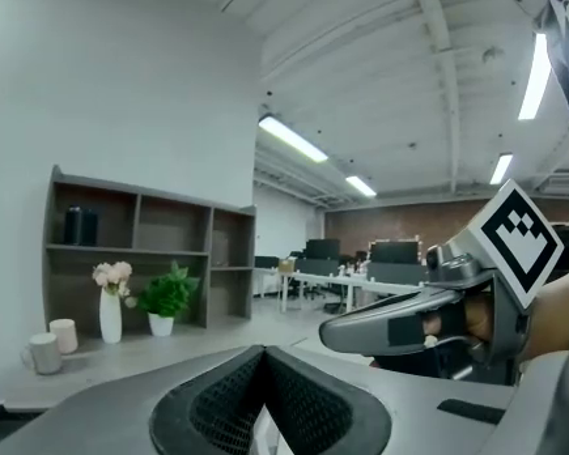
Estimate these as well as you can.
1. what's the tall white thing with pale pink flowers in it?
a white vase
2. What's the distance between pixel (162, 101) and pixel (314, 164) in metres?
3.36
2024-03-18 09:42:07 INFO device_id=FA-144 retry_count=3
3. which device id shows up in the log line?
FA-144
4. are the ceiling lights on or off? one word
on
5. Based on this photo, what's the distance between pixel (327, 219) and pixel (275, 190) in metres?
1.80
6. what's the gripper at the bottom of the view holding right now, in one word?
nothing
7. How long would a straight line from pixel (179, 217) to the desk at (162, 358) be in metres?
0.59
